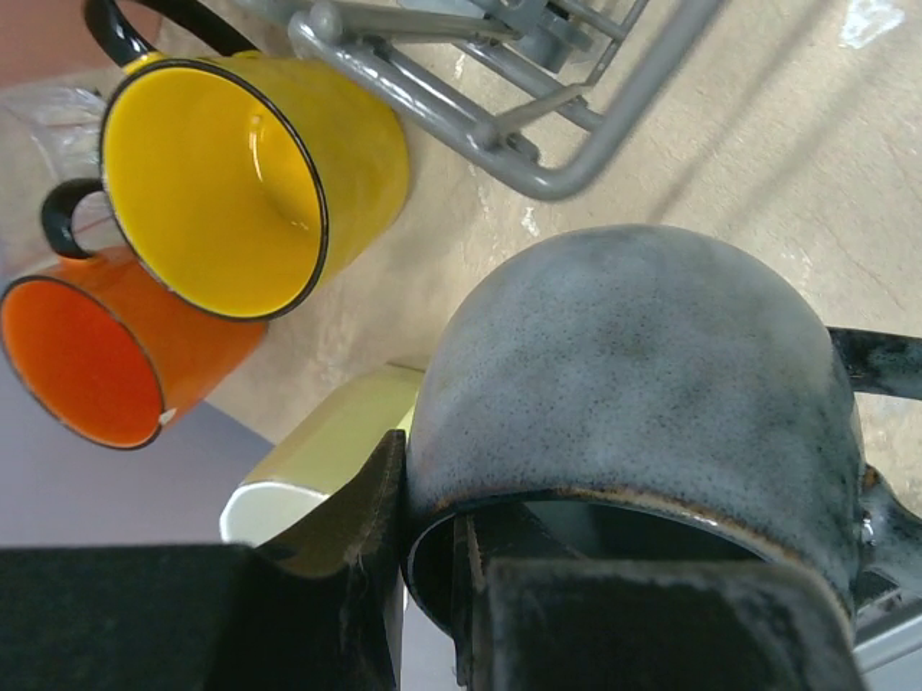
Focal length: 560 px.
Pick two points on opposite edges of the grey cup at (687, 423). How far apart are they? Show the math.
Physical span: about 8.1 cm
Opposite edges: (412, 427), (857, 421)
Span in pixels = sqrt((857 - 412)^2 + (427 - 421)^2) = 445 px
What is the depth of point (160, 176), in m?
0.21
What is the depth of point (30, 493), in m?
0.32
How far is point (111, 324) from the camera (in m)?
0.30
